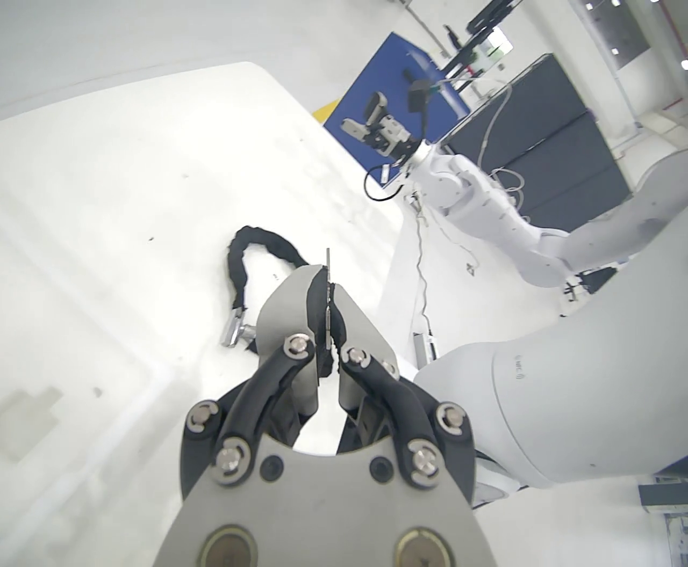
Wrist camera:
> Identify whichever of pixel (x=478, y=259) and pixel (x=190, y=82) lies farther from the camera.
Pixel (x=478, y=259) lies farther out.
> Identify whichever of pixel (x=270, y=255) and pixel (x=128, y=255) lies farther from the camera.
Pixel (x=270, y=255) lies farther out.
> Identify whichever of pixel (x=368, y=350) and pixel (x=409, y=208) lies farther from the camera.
Pixel (x=409, y=208) lies farther out.
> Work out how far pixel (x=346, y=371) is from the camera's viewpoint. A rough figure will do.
Its depth is about 9 cm.
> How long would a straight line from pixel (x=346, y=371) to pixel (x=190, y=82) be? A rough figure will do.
roughly 64 cm
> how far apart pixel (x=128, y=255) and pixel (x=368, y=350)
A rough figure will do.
33 cm
